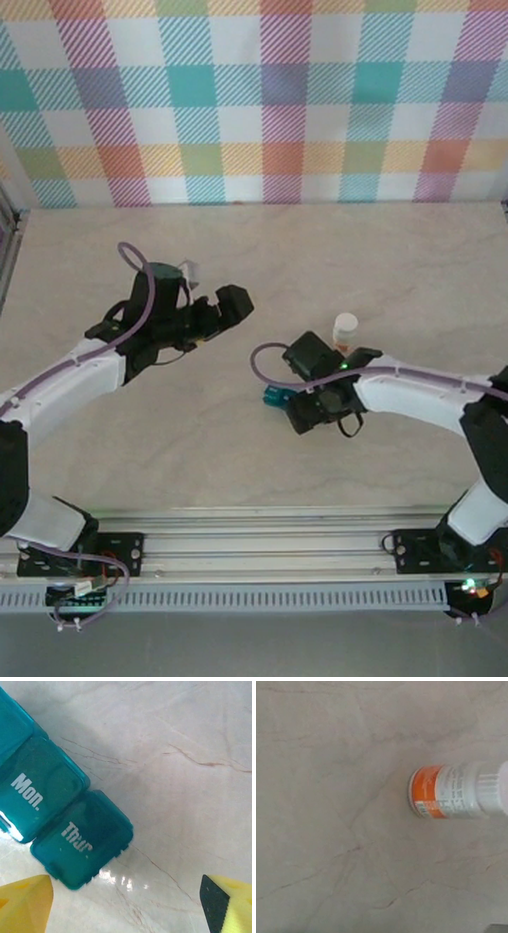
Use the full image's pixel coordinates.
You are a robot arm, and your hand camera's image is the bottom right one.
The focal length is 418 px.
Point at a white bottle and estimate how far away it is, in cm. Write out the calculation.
Location: (467, 791)
Edges: (465, 763), (466, 816)
Size in pixels = √((466 - 465)² + (816 - 763)²) = 53 px
True size ≈ 3.9 cm
Distance = focal length · true size / size in pixels = 418 · 3.9 / 53 = 30.8 cm
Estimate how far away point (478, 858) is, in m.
0.405
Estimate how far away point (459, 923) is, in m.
0.373
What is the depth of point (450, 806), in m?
0.313
